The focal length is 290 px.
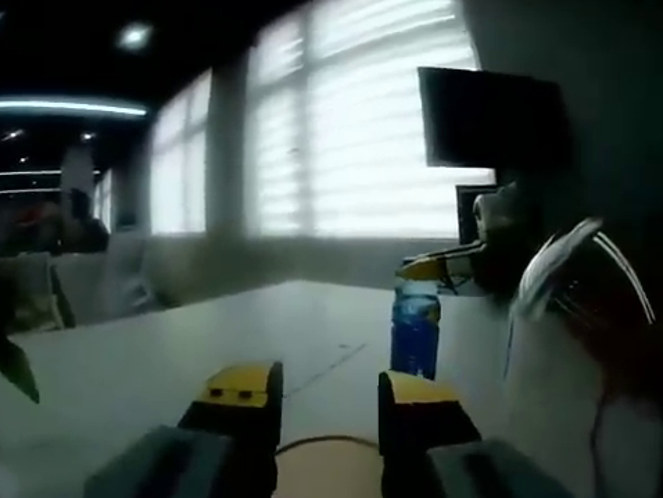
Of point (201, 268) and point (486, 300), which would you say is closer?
point (486, 300)

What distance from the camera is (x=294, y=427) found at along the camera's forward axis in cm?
35.8

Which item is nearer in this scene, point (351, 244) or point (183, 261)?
point (351, 244)

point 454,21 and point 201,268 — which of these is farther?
point 201,268

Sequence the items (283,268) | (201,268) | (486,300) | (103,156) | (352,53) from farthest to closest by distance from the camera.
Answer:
(103,156) > (201,268) > (283,268) > (352,53) > (486,300)

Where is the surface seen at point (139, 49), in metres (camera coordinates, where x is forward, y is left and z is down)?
(2.037, 2.044, -2.075)

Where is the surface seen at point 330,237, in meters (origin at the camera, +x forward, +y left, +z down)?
(1.755, 0.004, -0.067)

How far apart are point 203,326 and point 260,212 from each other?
1422mm

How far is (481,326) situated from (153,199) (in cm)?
394.3

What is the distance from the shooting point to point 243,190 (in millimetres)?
2189

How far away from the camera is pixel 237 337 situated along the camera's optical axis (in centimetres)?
71.2

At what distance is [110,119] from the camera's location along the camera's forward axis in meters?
3.042

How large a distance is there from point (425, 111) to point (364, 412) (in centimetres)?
90.3

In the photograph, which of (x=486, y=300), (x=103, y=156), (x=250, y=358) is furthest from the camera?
(x=103, y=156)

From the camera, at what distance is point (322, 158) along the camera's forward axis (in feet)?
5.629

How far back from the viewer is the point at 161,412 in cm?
36.1

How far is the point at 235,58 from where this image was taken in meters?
2.115

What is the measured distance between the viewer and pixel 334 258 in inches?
69.25

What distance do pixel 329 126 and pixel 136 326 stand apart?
1459mm

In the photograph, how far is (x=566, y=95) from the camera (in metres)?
0.804

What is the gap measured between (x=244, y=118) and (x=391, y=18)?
1.349 meters

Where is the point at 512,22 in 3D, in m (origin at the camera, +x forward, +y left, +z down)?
(0.879, -0.855, -1.080)

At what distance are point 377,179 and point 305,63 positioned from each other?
0.993 m
